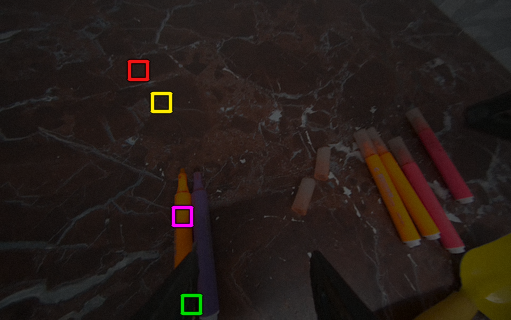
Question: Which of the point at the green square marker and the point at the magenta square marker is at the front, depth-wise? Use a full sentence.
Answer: The closer one is the point at the green square marker.

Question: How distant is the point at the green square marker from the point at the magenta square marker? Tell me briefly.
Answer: It's about 8.5 centimetres.

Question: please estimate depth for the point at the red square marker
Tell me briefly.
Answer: Looks like 23.7 centimetres.

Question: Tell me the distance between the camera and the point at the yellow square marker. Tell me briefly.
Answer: About 22.3 centimetres.

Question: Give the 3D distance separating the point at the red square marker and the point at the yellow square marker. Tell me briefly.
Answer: That's roughly 6.0 centimetres.

